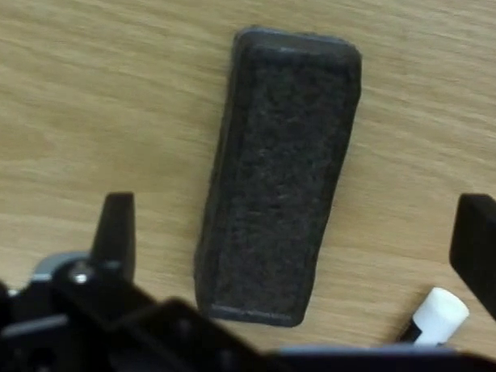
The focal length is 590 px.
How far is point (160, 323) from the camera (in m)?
0.093
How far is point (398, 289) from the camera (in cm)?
28.8
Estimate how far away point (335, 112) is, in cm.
23.5
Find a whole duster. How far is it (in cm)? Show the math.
Pixel: (276, 179)
Opposite edges: (251, 322), (303, 33)
Size in the image = √((303 - 251)² + (322 - 33)²) = 294 px
Actual size ≈ 12.9 cm
Depth = focal length × actual size / size in the image = 590 × 12.9 / 294 = 25.9 cm
